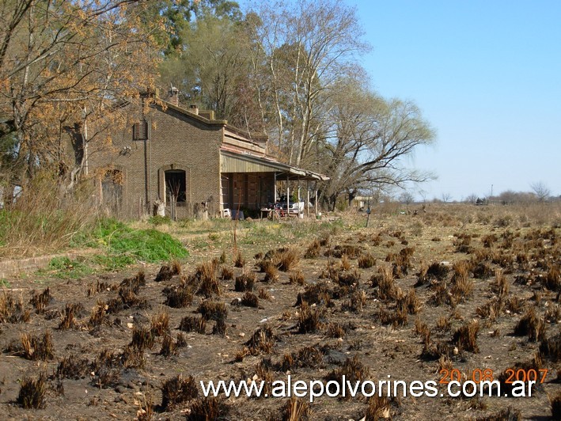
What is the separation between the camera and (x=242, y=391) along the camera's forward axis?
18.9 feet

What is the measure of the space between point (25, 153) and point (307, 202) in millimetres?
20956

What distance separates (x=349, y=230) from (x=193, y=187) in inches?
397

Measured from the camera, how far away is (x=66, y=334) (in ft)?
23.0

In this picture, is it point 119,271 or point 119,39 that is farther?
point 119,39

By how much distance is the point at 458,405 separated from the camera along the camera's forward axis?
209 inches

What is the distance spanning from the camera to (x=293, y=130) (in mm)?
43874

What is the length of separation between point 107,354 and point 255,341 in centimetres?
169

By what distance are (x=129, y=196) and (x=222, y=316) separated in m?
25.0

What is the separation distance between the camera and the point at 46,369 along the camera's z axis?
5.76 metres

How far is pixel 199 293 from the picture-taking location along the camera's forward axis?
981cm

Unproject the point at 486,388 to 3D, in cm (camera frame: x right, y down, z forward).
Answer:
(194, 167, 566)

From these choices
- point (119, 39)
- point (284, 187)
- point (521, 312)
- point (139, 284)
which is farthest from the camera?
point (284, 187)

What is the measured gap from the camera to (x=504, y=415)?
488 centimetres

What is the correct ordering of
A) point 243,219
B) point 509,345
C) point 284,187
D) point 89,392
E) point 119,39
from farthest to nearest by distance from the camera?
point 284,187, point 243,219, point 119,39, point 509,345, point 89,392

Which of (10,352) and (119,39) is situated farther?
(119,39)

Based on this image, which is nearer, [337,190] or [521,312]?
[521,312]

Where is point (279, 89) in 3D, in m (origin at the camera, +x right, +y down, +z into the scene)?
(-0.06, -8.42, 41.94)

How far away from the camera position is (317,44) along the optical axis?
39.0m

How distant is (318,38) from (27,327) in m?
34.6

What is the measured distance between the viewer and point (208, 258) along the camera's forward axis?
548 inches

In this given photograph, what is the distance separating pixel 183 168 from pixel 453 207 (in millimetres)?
34501

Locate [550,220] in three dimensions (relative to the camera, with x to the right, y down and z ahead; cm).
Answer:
(1458, 53, 3246)
